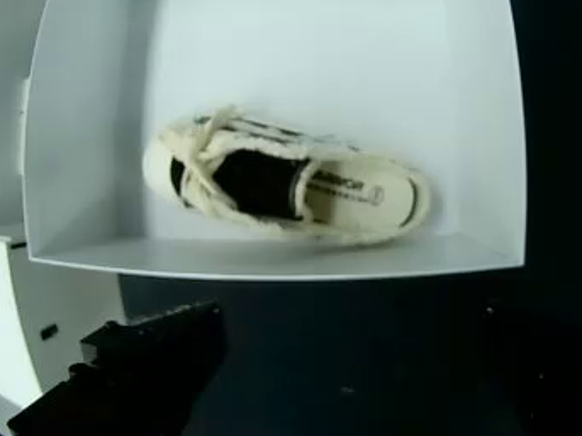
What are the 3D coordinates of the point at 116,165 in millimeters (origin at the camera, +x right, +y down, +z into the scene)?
(-199, -54, 368)

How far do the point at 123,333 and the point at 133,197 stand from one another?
328 millimetres

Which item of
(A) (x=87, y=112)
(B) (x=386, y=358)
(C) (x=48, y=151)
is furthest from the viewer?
(B) (x=386, y=358)

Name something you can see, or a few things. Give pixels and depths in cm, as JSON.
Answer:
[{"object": "white box", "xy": [479, 24], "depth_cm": 22.1}]

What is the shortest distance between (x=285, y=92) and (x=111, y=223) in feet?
0.774

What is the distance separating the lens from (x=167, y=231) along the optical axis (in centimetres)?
36.9

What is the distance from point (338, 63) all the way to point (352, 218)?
0.151m

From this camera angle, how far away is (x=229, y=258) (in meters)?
0.272

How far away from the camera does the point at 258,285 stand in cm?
36.1

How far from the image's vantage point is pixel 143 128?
0.363m

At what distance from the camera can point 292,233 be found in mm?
296

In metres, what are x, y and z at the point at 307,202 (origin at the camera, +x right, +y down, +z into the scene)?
(0.015, -0.013, 0.311)

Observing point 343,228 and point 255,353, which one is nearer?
point 343,228

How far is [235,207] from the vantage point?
10.76 inches

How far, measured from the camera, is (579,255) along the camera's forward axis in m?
0.306

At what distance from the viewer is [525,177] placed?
0.601 ft

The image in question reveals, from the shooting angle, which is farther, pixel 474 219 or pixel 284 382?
pixel 284 382

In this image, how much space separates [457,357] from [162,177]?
0.350m
